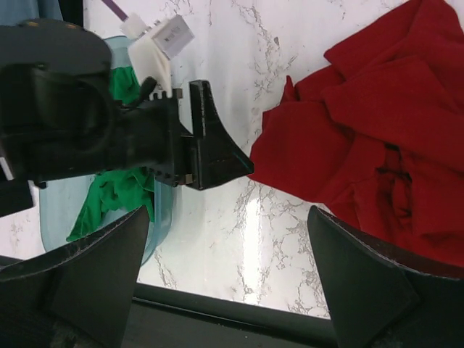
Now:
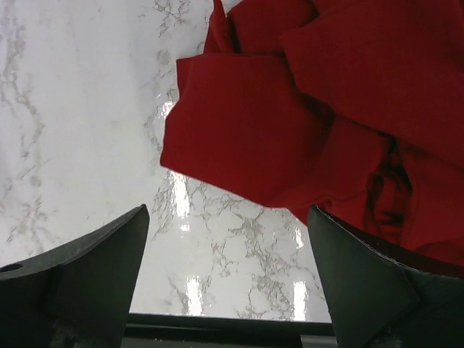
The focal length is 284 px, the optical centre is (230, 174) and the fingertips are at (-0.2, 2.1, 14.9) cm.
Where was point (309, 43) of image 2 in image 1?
[338, 93]
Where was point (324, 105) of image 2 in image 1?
[349, 129]
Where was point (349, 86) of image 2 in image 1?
[362, 115]
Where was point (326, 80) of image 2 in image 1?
[348, 112]
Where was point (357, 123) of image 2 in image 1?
[368, 137]
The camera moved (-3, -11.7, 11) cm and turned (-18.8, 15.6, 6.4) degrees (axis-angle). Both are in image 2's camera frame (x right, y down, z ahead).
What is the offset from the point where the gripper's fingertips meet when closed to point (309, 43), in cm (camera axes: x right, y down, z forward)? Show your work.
Same point in image 1: (338, 93)
Lens distortion: small
With the camera's turn undone = (338, 93) rotated by (18.8, -15.6, -6.4) degrees = (250, -22)
Disparity in y = -22 - 43 = -65 px
Pixels from centre = -22 - 174 = -196 px
Depth = (focal length * move down - pixels from centre * move ahead) / disparity = (284 * (-11.7) - (-196) * 11) / (-65) = (-3322.8 - (-2156)) / (-65) = -1166.8 / (-65) = 18.0 cm
Right of the camera = (x - centre x) * depth / focal length = (309 - 230) * 18.0 / 284 = 5.0 cm
Down from the camera = (y - centre y) * depth / focal length = (43 - 174) * 18.0 / 284 = -8.3 cm
From the fingertips = (right, down, depth) - fingertips = (5.0, -8.3, 18.0) - (-0.2, 2.1, 14.9) = (5.2, -10.4, 3.1) cm
Would closing now pinch that exact spot? no
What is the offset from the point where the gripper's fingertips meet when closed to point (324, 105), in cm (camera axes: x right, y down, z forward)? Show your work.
Same point in image 1: (349, 129)
Lens distortion: small
With the camera's turn undone = (349, 129) rotated by (18.8, -15.6, -6.4) degrees = (262, 22)
Disparity in y = 22 - 105 = -83 px
Pixels from centre = 22 - 174 = -152 px
Depth = (focal length * move down - pixels from centre * move ahead) / disparity = (284 * (-11.7) - (-152) * 11) / (-83) = (-3322.8 - (-1672)) / (-83) = -1650.8 / (-83) = 19.9 cm
Right of the camera = (x - centre x) * depth / focal length = (324 - 230) * 19.9 / 284 = 6.6 cm
Down from the camera = (y - centre y) * depth / focal length = (105 - 174) * 19.9 / 284 = -4.8 cm
From the fingertips = (right, down, depth) - fingertips = (6.6, -4.8, 19.9) - (-0.2, 2.1, 14.9) = (6.8, -6.9, 5.0) cm
Would closing now pinch that exact spot? no
